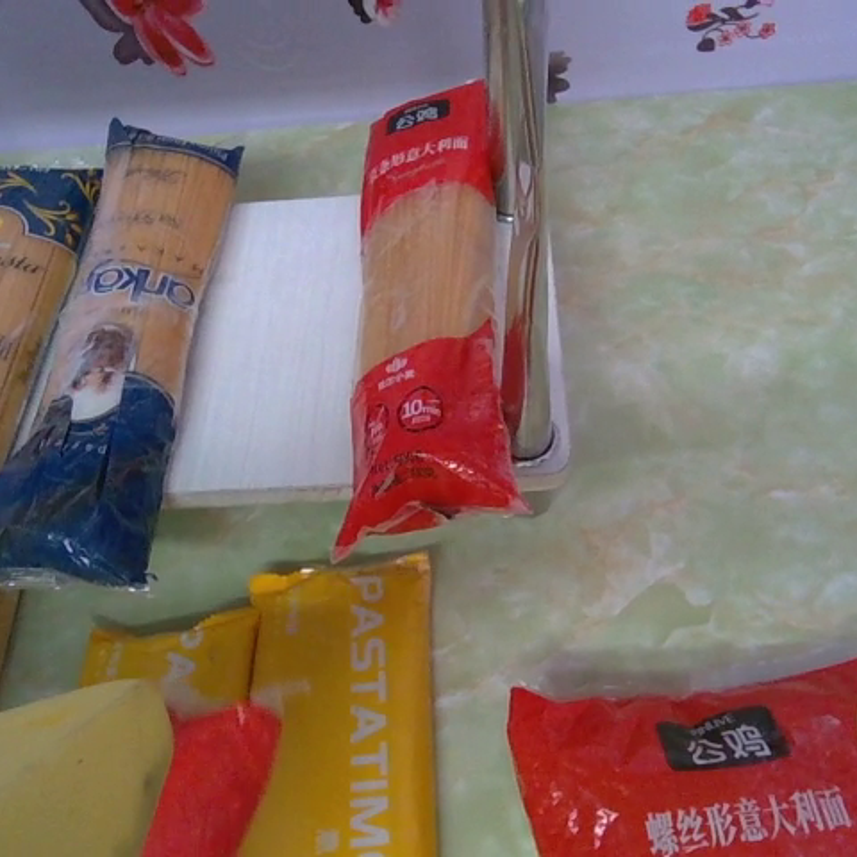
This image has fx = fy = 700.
(1) Between the wide red bag near (725, 793) and the shiny shelf leg near (520, 234), which lies closer to the gripper fingers?
Solution: The fingertips lie closer to one of the wide red bag near (725, 793) and the shiny shelf leg near (520, 234): the shiny shelf leg.
(2) How far forward of the tool tip is the long red bag near (431, 322), along the tool axis (inches)?
Solution: Ignoring sideways offset, the long red bag near (431, 322) is ahead of the fingertips along the gripper's axis by 9.0 inches.
(3) L/R offset to the long red bag near (431, 322) from the tips (inches)?
Solution: With respect to the gripper tips, the lateral displacement of the long red bag near (431, 322) is 1.2 inches to the left.
(4) I need to know whether the blue-ended packet near (102, 375) is less than 5.1 inches from the hand's fingertips.
Solution: no
